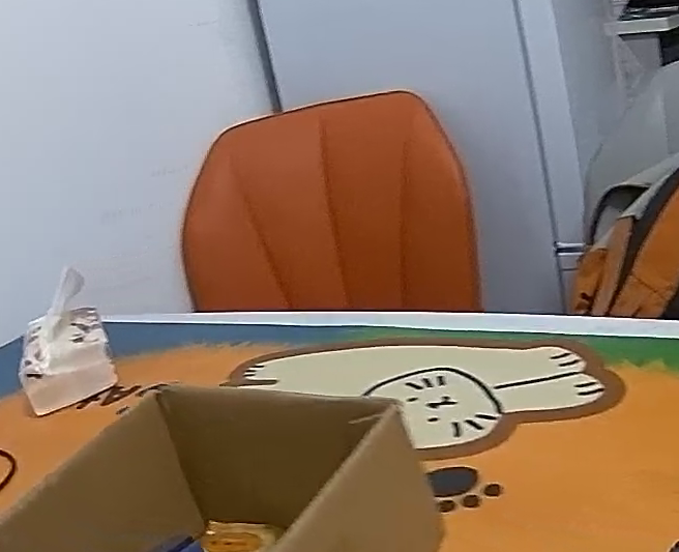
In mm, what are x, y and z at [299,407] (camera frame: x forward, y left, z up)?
(364, 19, -62)

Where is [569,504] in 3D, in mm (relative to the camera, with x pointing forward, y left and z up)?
(394, -124, -123)

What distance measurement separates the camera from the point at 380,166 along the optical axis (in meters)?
1.23

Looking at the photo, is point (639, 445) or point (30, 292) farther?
point (30, 292)

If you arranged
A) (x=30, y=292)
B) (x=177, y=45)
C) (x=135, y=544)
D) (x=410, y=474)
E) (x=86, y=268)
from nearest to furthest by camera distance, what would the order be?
1. (x=410, y=474)
2. (x=135, y=544)
3. (x=30, y=292)
4. (x=86, y=268)
5. (x=177, y=45)

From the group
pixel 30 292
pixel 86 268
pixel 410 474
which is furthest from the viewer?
pixel 86 268

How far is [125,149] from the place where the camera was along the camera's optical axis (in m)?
1.17

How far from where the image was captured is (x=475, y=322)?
0.66 metres

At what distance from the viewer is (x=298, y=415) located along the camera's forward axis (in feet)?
1.20

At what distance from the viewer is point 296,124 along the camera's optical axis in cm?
131.1

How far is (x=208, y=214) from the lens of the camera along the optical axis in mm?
1260

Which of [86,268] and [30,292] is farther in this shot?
[86,268]

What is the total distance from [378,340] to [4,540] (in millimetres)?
407

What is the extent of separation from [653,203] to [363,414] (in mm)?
663

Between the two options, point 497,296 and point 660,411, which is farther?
point 497,296

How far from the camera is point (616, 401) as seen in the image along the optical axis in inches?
18.94

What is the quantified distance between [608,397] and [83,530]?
1.108 feet

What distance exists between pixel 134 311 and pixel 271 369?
1.899 feet

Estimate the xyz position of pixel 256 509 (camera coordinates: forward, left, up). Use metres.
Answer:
(0.408, 0.047, -0.126)

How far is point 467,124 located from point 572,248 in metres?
0.27

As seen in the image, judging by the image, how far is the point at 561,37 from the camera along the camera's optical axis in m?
1.15

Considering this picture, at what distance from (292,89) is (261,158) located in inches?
6.92

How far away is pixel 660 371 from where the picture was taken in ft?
1.65
